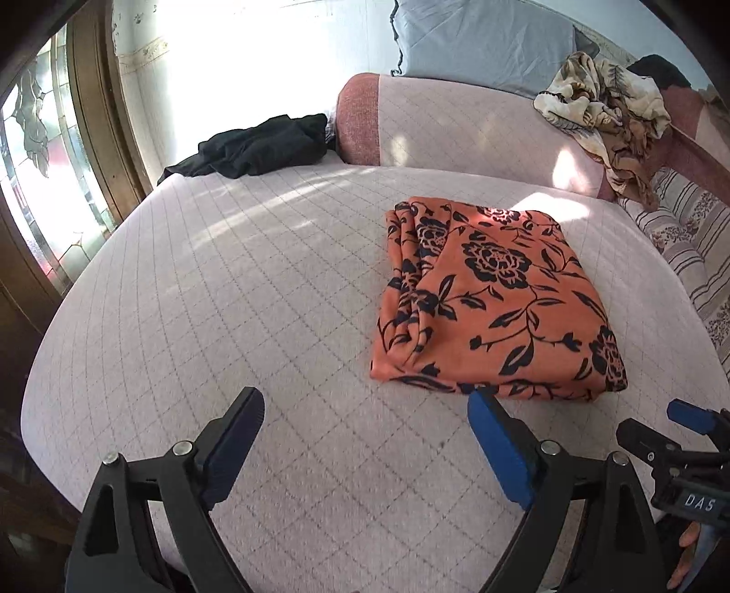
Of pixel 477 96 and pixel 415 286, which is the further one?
pixel 477 96

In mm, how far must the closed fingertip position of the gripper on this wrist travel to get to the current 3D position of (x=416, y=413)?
87

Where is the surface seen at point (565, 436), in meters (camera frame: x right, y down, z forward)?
(0.167, 0.103, 0.170)

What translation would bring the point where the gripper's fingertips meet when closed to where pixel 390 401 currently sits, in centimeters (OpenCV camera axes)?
(2.0, 3.3, 7.3)

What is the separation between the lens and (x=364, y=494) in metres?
0.158

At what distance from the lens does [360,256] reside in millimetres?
317

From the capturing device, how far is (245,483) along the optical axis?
15.7 centimetres

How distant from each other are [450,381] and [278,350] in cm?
14.1

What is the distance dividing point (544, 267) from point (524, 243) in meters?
0.041

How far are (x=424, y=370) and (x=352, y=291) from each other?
0.404 ft

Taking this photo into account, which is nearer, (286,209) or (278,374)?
(278,374)

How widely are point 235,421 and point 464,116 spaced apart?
2.365 ft

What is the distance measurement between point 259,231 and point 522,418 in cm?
37.3

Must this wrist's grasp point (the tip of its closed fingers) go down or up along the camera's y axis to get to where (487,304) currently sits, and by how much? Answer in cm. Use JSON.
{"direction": "up", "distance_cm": 4.1}

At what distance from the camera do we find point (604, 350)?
17.2cm

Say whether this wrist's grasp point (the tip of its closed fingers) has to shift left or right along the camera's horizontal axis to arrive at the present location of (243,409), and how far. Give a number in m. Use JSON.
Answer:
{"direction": "left", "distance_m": 0.042}

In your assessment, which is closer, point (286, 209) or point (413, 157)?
point (286, 209)

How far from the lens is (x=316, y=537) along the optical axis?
0.137 m

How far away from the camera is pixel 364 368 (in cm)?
22.2

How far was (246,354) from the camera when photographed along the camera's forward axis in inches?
8.85

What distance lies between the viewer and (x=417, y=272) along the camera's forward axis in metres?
0.249

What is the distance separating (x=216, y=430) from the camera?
0.073 meters

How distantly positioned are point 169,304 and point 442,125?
648 mm

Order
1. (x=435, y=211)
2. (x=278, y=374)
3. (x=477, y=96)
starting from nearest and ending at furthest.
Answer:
(x=278, y=374)
(x=435, y=211)
(x=477, y=96)

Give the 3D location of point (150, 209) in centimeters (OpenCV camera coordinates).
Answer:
(-45.2, -21.7, 43.6)

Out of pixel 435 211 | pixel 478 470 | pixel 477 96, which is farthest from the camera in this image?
pixel 477 96

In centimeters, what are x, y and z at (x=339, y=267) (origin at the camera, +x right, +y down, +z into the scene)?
(-2.7, -4.9, 30.3)
